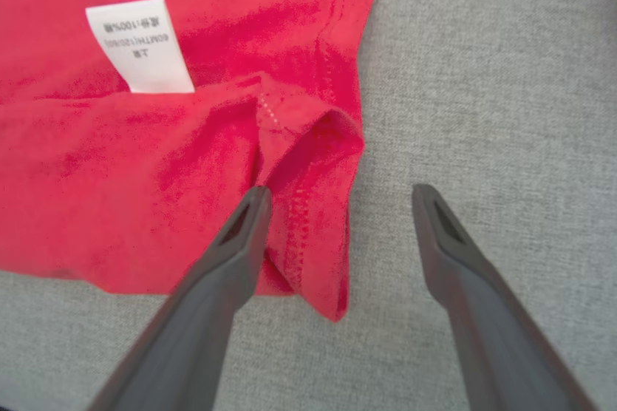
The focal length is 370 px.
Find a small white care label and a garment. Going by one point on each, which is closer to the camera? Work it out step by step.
Small white care label: at (131, 28), depth ~ 11.8 cm
Garment: at (36, 172), depth ~ 14.8 cm
Compare the depths: 11.8 < 14.8
Closer: small white care label
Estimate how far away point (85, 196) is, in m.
0.144
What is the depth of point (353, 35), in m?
0.138
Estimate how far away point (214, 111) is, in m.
0.128
